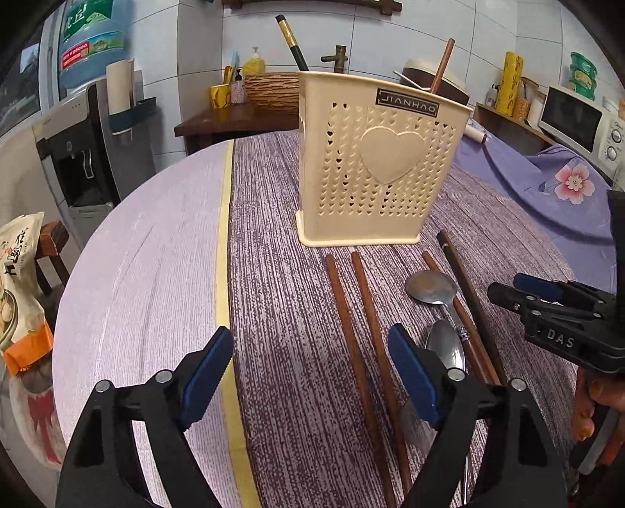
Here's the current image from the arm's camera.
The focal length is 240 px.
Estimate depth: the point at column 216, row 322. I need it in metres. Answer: about 0.165 m
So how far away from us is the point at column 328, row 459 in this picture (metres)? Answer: about 0.105 m
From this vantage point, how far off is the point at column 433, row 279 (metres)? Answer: about 0.196 m
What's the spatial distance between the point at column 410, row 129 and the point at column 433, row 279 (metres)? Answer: about 0.130 m
